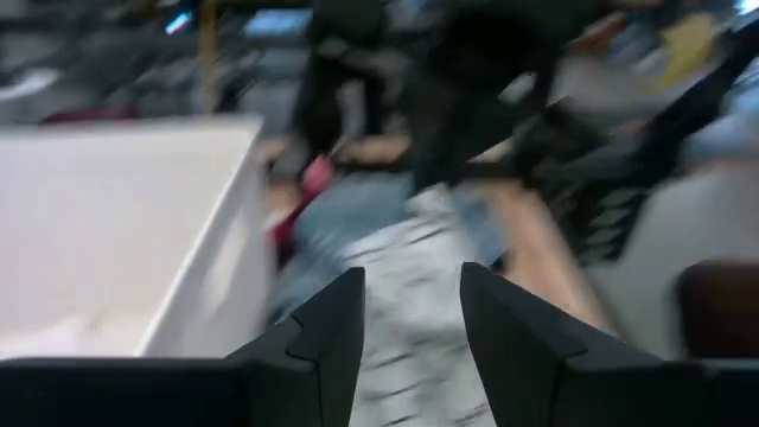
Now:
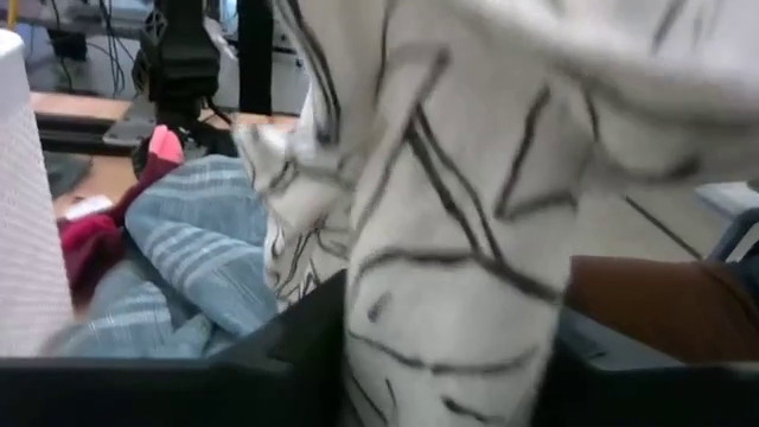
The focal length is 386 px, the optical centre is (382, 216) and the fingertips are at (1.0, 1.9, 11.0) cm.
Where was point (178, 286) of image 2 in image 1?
[329, 267]
